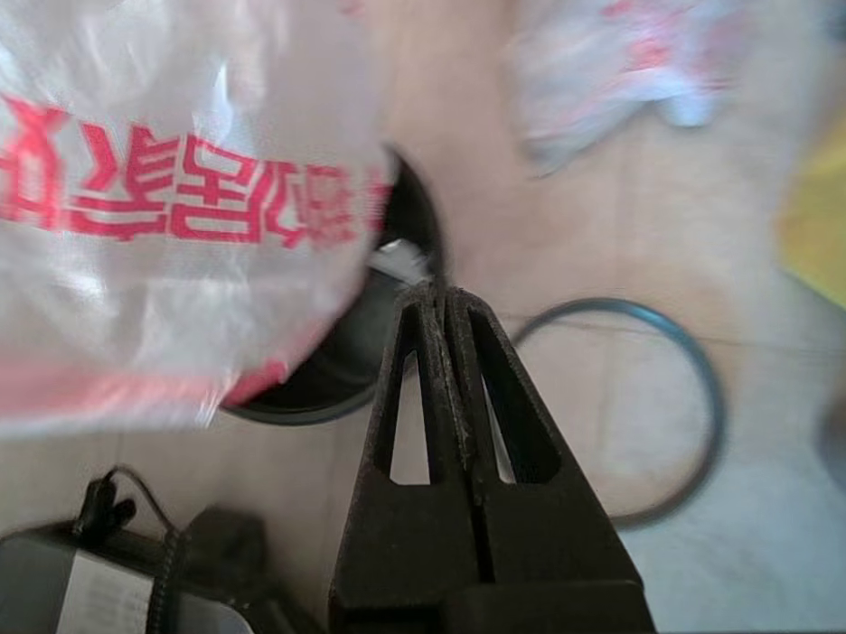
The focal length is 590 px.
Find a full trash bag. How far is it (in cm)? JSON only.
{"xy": [611, 72], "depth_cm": 61.1}
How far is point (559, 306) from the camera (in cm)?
66.7
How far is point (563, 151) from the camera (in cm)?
67.4
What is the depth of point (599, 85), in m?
0.619
